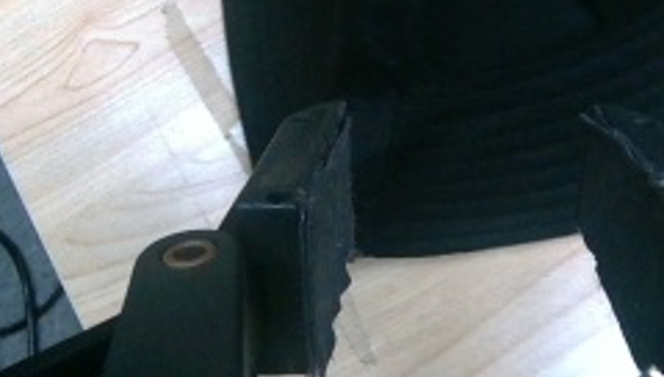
est. distance the spot at pixel x=408, y=137 to the spot at pixel x=361, y=306 (millimeters) ... 61
distance from the spot at pixel x=23, y=217 to the spot at pixel x=637, y=314 (millimeters) ... 1004
proximity winner the spot at pixel x=637, y=314 vs the spot at pixel x=491, y=336 ... spot at pixel x=637, y=314
the spot at pixel x=554, y=314 distance from the spot at pixel x=491, y=336 (millimeters) ... 22
the spot at pixel x=554, y=314 depth from viewpoint (millimeters) ... 194
camera proximity the spot at pixel x=23, y=217 vs the spot at pixel x=408, y=137 ... spot at pixel x=408, y=137
